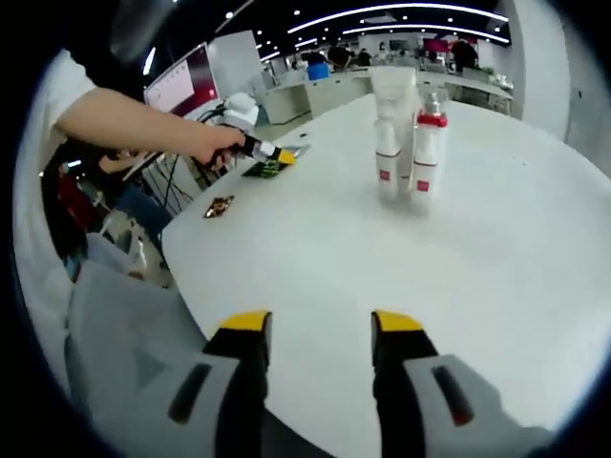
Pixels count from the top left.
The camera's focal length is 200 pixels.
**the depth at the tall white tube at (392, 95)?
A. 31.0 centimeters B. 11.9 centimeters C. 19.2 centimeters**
C.

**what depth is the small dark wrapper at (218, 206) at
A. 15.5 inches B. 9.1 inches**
A.

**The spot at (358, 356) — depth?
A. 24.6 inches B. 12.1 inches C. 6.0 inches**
C.

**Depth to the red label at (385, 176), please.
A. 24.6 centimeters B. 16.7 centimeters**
A.

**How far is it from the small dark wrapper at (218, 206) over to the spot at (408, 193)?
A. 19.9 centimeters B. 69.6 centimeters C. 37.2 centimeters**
C.

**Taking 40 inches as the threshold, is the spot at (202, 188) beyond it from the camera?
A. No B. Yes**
B.

